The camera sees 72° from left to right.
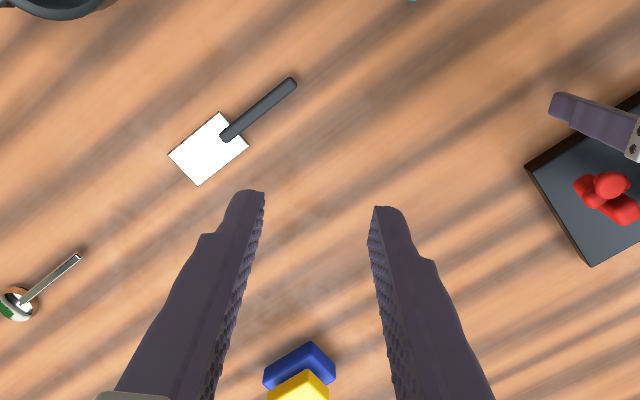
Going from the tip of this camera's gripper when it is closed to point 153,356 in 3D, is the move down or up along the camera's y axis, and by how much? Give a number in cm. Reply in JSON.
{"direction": "down", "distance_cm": 2.2}

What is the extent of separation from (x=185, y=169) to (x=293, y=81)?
0.114 meters

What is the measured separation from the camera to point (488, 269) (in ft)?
1.292

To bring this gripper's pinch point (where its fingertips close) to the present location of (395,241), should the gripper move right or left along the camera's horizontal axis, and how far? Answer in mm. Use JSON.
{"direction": "right", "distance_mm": 25}

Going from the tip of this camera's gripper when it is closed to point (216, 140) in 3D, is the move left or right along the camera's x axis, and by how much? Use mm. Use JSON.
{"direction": "left", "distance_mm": 81}

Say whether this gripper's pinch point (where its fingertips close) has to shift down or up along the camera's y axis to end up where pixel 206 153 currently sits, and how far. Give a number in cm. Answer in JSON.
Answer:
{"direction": "up", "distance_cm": 4.4}

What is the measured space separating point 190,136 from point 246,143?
0.145ft

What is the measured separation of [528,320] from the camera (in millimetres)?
415

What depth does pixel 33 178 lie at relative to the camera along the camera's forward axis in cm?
36.3

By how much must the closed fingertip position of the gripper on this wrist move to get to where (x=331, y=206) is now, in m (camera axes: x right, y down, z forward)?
(0.011, -0.001, 0.203)

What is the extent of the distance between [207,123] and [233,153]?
0.030 metres

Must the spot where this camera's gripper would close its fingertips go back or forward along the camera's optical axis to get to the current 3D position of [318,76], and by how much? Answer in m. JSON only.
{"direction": "forward", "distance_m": 0.161}

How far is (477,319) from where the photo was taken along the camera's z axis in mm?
415

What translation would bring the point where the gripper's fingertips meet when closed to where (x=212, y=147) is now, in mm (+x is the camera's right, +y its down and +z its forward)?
(-84, -49, 180)

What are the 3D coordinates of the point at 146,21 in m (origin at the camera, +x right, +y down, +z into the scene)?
(-0.125, -0.128, 0.315)

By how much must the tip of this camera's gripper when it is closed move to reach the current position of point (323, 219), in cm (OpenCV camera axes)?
(0.4, 1.0, 20.7)

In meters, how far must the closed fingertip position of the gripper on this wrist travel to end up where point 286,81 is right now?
0.180

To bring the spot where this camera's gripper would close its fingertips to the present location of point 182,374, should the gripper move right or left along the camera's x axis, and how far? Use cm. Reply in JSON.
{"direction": "left", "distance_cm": 2.4}

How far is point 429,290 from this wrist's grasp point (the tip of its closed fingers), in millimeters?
64

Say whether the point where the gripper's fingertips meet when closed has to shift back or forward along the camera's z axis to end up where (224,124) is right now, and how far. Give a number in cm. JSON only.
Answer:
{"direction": "forward", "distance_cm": 17.3}
